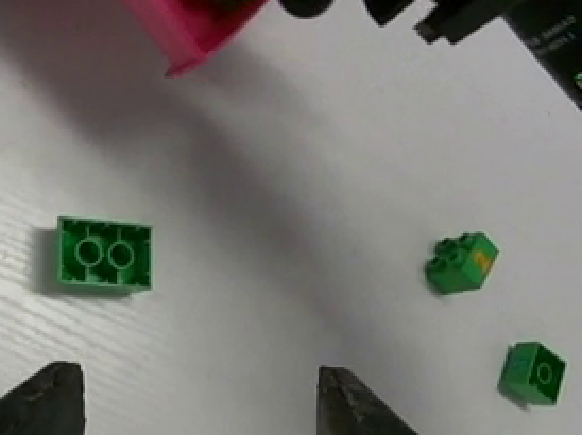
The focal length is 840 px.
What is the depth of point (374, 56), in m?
0.53
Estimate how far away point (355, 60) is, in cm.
52.0
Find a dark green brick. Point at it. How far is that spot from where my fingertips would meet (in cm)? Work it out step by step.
Where the fingertips would meet: at (196, 384), depth ~ 14.9 cm
Dark green brick: at (109, 257), depth ~ 39.4 cm
Forward = object depth - fingertip depth = 39.4 - 14.9 = 24.5 cm
Right of the fingertips ~ -5.0 cm
Down from the fingertips ~ -3.2 cm
Total distance = sqrt(forward**2 + right**2 + down**2) = sqrt(24.5**2 + (-5.0)**2 + (-3.2)**2) = 25.2 cm
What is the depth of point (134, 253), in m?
0.41
